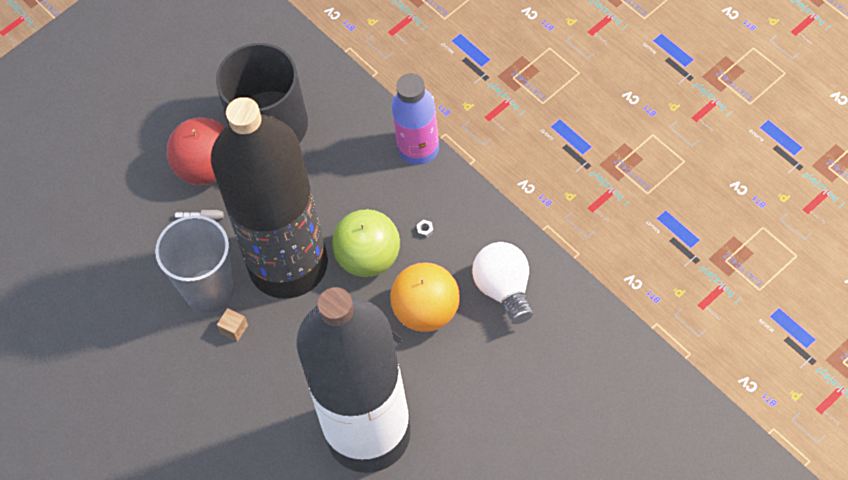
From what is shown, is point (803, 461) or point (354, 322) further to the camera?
point (803, 461)

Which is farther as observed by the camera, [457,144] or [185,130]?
[457,144]

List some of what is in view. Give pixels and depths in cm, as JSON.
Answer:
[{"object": "bottle", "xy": [355, 381], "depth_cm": 154.6}]

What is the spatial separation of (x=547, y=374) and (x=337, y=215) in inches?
11.74

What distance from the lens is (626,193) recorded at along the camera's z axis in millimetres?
2785

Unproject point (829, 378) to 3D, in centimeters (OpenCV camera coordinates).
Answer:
(61.8, 21.1, 261.4)

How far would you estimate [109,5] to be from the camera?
2046mm

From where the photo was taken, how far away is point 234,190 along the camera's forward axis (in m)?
1.65

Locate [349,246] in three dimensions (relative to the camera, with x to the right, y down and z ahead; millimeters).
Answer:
(-78, 7, 1806)

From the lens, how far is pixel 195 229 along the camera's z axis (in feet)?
5.92

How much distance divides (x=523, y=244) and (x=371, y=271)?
0.17m

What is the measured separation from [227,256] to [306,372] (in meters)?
0.25

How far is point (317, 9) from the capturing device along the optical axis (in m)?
2.99

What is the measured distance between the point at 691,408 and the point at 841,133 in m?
1.18

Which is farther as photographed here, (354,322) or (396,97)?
(396,97)

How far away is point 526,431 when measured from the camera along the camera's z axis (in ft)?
5.78

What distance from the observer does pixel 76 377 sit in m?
1.82

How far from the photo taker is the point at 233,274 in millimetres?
1867
